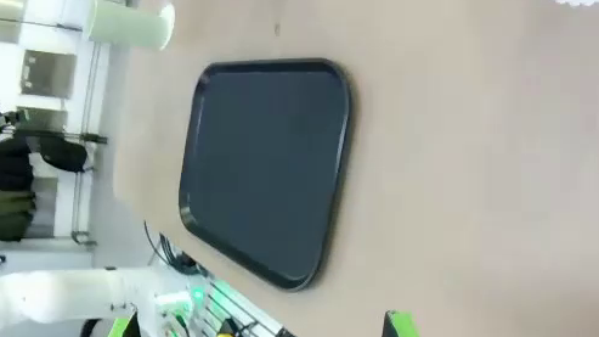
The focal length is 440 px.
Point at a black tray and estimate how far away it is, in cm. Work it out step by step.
Pixel: (269, 119)
Edges: (245, 267), (280, 60)
Span in the image = √((280 − 245)² + (267 − 60)²) = 210 px
True span ≈ 26.6 cm
Depth = focal length × true span / span in the image = 440 × 26.6 / 210 = 55.7 cm
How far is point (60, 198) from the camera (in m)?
4.168
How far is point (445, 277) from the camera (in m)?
0.347
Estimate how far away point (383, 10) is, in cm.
40.4
